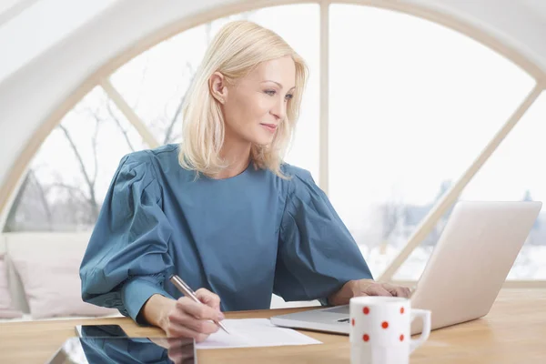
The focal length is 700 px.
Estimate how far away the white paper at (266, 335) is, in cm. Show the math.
Edge pixels: (195, 345), (320, 341)
Real size ≈ 23.3 cm
Size in pixels = √((320 - 195)² + (345 - 341)²) = 125 px
Depth = focal length × real size / size in pixels = 700 × 23.3 / 125 = 130.5 cm
